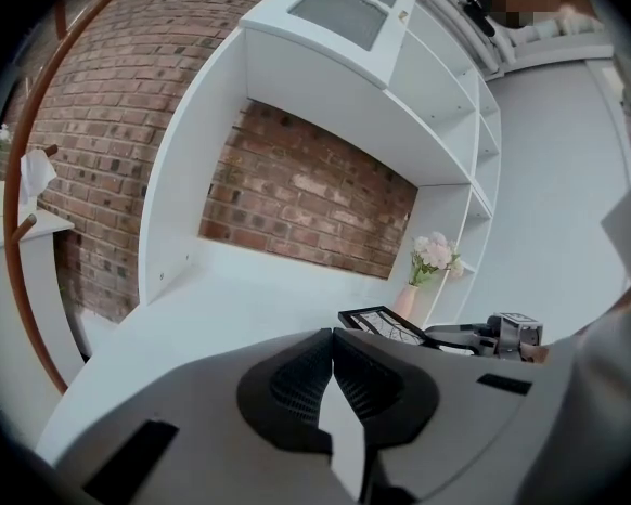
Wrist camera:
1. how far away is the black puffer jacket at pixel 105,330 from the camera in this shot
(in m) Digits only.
Not in frame
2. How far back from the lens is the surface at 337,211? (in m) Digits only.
0.599
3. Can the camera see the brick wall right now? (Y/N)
Y
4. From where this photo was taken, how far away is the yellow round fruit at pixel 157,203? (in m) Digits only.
Not in view
